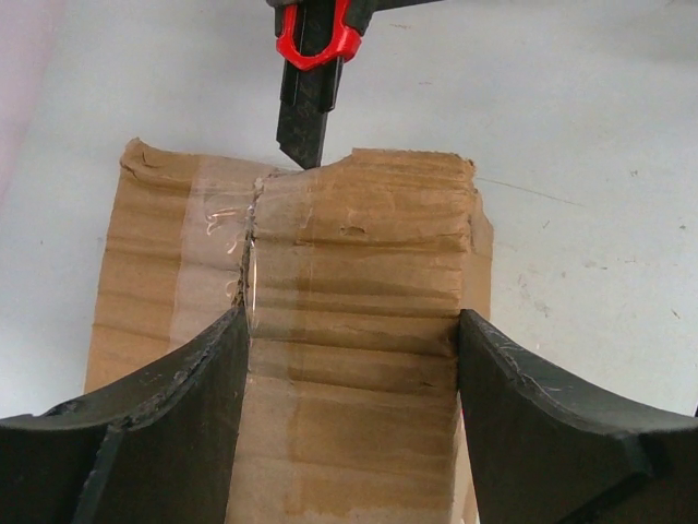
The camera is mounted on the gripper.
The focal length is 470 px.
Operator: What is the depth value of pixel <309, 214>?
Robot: 14.7 centimetres
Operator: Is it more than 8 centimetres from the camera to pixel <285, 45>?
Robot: yep
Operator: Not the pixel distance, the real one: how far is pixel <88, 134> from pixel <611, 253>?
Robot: 52.6 centimetres
